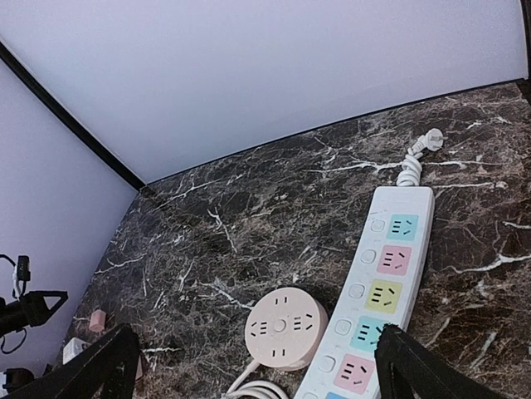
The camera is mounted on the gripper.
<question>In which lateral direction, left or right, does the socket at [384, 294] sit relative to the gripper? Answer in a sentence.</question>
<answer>With respect to the fingers, the socket at [384, 294] is located on the right.</answer>
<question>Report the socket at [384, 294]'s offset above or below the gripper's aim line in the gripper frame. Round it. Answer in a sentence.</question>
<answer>The up/down move of the end effector in its own frame that lines it up with the socket at [384, 294] is 4 inches down.</answer>
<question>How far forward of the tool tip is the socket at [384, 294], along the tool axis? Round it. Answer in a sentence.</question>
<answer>For the fingertips to be even with the socket at [384, 294], the arm must advance 5 inches.</answer>
